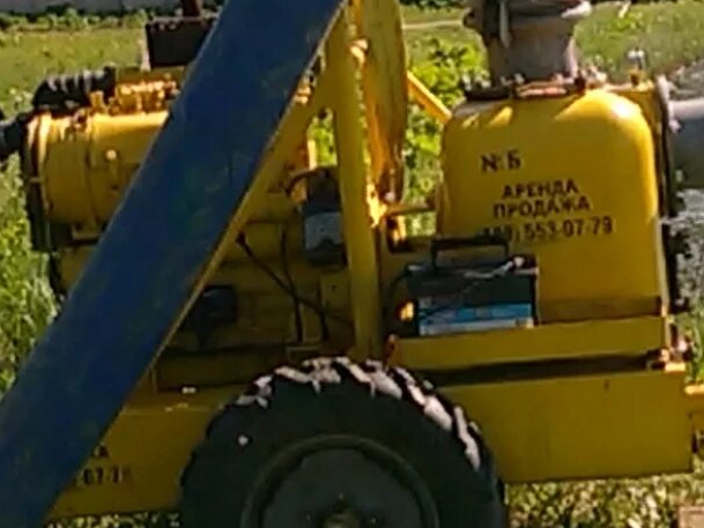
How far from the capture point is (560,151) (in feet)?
19.0

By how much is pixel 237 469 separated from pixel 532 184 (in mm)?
1057

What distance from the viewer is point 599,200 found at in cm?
580

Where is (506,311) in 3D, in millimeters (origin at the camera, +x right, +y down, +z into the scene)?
(383, 116, 5704)

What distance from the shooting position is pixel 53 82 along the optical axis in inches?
278

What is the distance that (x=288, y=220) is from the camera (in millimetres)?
6312

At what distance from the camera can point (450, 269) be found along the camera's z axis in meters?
5.76

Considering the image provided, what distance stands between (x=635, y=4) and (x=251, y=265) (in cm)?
4325

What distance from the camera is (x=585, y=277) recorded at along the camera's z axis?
229 inches

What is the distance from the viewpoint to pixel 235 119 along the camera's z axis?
17.2 ft

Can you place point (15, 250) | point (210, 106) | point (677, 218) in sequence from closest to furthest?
point (210, 106), point (677, 218), point (15, 250)

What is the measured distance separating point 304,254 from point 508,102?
74cm

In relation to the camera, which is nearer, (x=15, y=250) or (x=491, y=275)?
(x=491, y=275)

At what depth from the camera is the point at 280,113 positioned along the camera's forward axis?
5.27m

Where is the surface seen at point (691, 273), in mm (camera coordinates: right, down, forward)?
(1900, 48, 12940)

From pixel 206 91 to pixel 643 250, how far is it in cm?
125

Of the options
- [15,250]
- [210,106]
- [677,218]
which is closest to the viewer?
[210,106]

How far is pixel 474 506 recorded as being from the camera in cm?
550

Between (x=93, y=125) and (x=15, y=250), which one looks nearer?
(x=93, y=125)

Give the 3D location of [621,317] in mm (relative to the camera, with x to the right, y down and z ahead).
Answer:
(675, 132, 5801)

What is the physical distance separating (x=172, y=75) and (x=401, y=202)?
0.88 metres

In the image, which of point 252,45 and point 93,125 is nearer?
point 252,45

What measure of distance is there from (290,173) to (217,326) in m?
0.47
